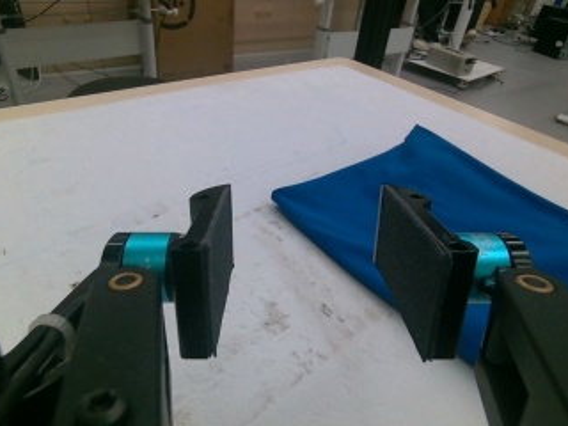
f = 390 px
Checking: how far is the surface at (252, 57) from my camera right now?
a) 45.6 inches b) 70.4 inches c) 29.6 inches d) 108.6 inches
d
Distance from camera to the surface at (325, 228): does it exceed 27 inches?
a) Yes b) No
b
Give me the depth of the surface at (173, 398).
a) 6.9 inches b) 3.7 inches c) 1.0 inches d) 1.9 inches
a
